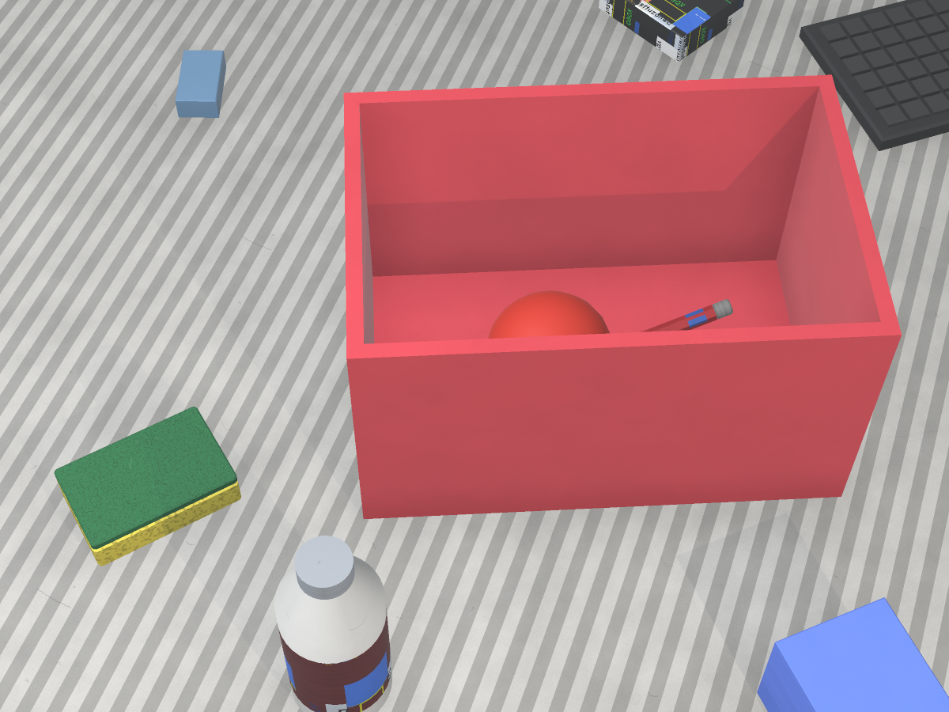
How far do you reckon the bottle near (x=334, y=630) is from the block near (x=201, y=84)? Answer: 51.7 centimeters.
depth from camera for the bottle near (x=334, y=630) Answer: 81.3 centimeters.
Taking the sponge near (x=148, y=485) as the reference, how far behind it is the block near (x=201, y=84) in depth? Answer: 21.6 centimeters.
